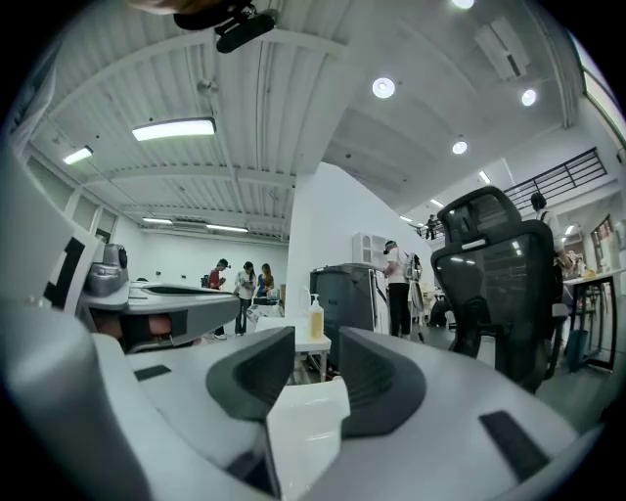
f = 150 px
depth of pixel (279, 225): 3.9 m
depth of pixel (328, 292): 1.4 m
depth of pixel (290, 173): 2.3 m
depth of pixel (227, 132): 1.4 m
